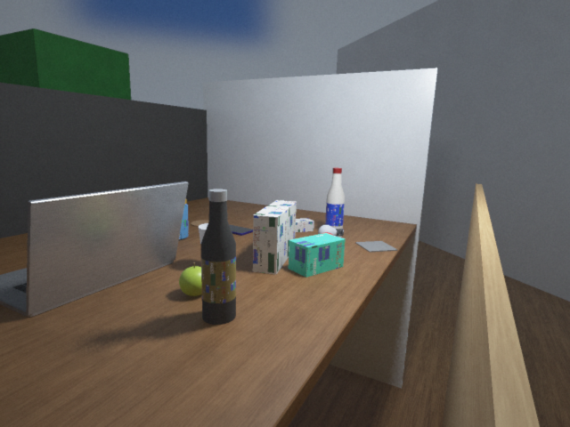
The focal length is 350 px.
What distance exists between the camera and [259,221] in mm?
825

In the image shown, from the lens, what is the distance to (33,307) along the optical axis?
610mm

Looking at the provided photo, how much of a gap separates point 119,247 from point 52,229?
6.02 inches

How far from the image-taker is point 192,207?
1612mm

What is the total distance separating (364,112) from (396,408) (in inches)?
48.16

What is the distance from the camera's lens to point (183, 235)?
1.096 meters

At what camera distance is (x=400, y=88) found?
1.358 m

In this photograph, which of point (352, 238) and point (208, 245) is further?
point (352, 238)

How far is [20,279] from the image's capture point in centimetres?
74.1

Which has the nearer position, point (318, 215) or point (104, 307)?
point (104, 307)

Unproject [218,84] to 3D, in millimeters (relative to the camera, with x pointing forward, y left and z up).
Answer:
(1742, 329, 642)

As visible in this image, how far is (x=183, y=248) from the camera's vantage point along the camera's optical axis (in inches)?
40.08

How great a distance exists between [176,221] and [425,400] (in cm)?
132.4

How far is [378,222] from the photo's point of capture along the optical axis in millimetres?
1421

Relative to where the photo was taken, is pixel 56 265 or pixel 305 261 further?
pixel 305 261

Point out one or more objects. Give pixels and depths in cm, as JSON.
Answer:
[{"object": "bottle", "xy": [335, 202], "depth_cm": 115.4}, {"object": "laptop", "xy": [93, 245], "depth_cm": 67.0}, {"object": "box", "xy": [316, 254], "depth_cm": 83.8}]

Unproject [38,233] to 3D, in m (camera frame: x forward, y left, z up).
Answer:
(0.570, 0.399, -0.032)

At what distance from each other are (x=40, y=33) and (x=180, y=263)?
1.434 metres
